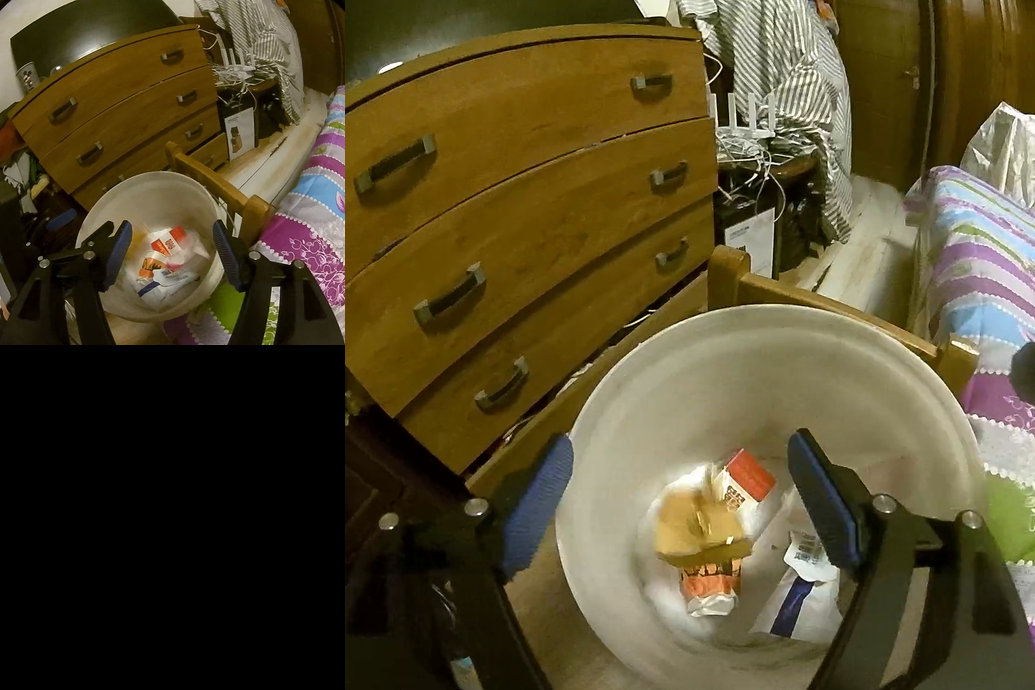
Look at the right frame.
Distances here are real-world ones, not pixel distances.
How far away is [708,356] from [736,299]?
0.259ft

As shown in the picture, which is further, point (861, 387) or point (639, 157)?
point (639, 157)

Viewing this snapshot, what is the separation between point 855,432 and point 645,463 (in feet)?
0.572

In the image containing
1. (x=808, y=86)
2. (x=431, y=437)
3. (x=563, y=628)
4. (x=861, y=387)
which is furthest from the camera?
(x=808, y=86)

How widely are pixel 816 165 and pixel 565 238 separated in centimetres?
93.6

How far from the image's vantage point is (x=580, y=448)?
17.3 centimetres

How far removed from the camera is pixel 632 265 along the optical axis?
62.8 cm

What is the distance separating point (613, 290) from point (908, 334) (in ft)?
1.662

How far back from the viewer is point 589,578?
12.6 centimetres

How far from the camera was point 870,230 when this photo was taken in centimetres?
145.6

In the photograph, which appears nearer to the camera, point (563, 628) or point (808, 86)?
point (563, 628)

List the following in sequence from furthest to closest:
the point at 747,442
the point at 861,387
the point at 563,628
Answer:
1. the point at 563,628
2. the point at 747,442
3. the point at 861,387

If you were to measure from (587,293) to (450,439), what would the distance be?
340 millimetres

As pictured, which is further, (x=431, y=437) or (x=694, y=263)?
(x=694, y=263)

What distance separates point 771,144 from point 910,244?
2.970ft

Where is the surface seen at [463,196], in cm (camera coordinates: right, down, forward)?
(-27.4, -18.2, 31.1)

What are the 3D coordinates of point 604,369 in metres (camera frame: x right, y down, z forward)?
(-0.170, 0.047, 0.660)

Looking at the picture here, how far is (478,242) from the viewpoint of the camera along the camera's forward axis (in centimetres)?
35.3

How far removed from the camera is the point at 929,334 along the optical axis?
395mm

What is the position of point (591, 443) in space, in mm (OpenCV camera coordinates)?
(-57, 57, 184)

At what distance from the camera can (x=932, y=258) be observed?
1.580 ft

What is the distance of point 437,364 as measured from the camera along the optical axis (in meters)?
0.356

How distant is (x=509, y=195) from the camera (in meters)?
0.363
